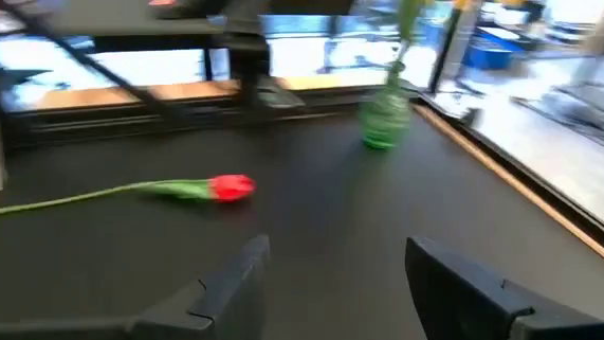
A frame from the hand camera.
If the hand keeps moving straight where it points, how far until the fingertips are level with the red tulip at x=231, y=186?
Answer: approximately 30.4cm
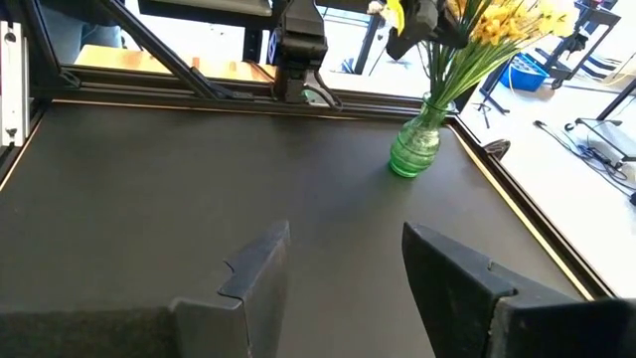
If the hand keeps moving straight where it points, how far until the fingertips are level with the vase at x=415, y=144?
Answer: approximately 40.3cm
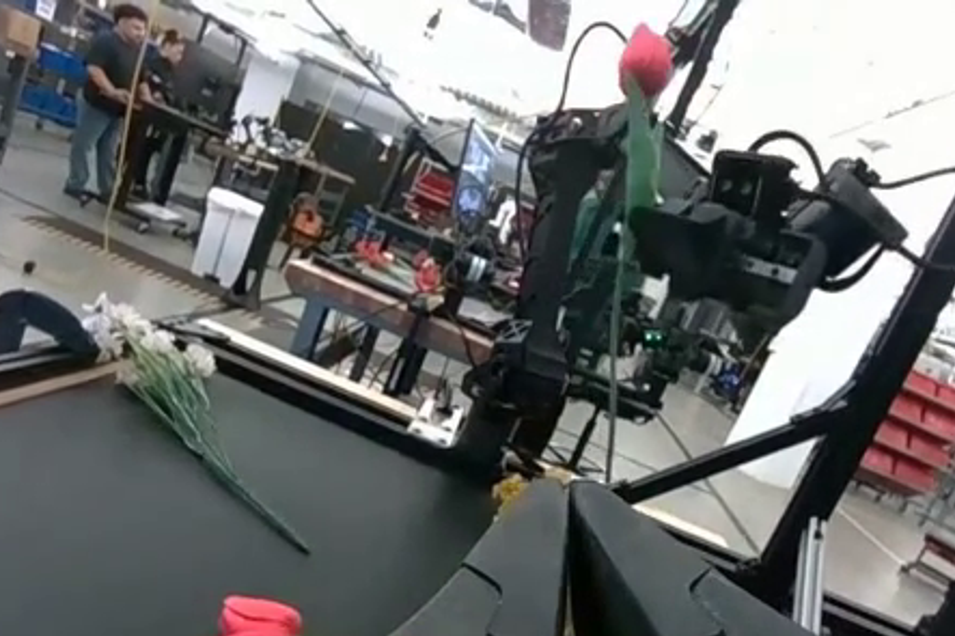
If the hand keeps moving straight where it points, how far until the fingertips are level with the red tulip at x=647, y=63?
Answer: approximately 36.9cm
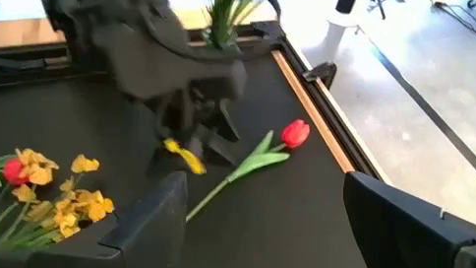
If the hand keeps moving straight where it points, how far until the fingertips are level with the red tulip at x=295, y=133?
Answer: approximately 36.6cm
